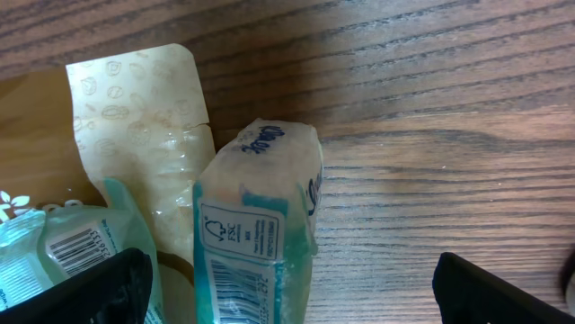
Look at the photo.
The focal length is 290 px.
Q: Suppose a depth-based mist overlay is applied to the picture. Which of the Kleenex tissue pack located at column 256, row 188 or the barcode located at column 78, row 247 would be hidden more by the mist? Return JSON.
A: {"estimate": "the barcode"}
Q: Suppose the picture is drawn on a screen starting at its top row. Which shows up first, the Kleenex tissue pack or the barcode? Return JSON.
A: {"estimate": "the Kleenex tissue pack"}
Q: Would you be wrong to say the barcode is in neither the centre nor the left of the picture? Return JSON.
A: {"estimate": "yes"}
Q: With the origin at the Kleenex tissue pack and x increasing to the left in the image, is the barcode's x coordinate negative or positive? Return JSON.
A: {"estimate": "positive"}
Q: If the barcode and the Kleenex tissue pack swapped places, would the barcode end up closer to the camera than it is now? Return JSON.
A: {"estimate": "yes"}
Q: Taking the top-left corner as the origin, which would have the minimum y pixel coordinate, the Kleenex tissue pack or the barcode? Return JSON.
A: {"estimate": "the Kleenex tissue pack"}
